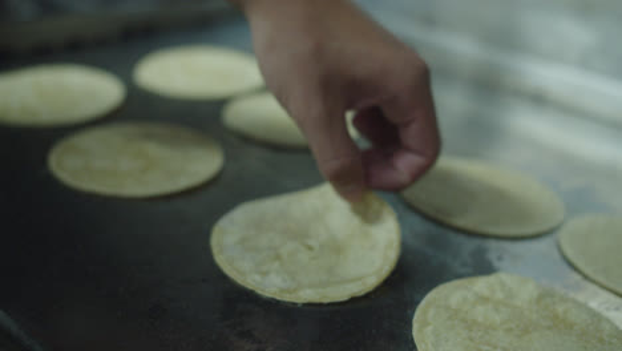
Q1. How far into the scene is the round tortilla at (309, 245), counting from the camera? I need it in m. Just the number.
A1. 0.655

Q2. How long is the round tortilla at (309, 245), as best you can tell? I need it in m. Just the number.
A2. 0.135

